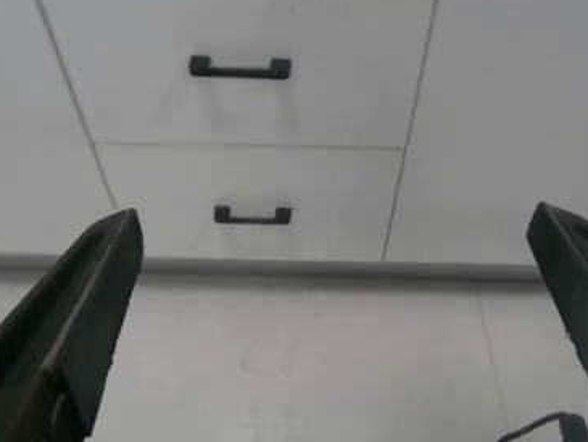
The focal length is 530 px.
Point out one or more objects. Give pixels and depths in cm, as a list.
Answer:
- drawers [245,16]: 49.9 cm

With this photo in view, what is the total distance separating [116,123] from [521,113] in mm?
443

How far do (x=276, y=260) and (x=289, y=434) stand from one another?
0.25 m

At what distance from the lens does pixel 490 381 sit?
753mm

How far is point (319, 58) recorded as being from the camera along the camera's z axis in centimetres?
52.8

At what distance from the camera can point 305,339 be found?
786mm

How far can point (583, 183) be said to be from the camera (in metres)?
0.64

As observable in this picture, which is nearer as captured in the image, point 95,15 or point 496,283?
point 95,15

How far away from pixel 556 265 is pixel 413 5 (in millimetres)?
429

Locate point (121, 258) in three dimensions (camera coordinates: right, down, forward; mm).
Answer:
(-38, 8, 114)

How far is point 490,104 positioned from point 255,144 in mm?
260

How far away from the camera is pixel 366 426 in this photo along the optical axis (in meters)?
0.70

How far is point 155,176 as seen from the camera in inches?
25.32

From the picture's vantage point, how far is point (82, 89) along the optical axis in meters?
0.56

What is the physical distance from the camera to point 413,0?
48.3 centimetres

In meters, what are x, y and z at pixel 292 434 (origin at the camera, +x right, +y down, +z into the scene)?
(-0.003, 0.290, 0.695)

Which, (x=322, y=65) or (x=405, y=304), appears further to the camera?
(x=405, y=304)
